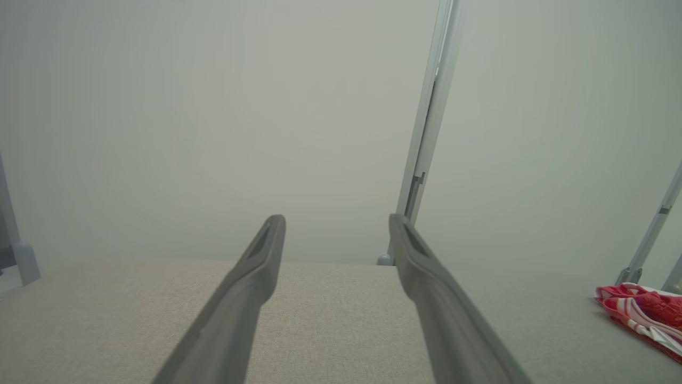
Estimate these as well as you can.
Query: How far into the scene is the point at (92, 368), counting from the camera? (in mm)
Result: 226 millimeters
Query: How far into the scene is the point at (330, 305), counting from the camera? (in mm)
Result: 351 millimeters
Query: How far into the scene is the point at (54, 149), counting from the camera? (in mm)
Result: 535 millimeters
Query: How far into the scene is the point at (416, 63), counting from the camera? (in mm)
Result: 636 millimeters
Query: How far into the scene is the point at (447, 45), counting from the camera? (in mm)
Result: 636 millimeters
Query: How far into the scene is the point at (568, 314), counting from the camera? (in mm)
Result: 398 millimeters
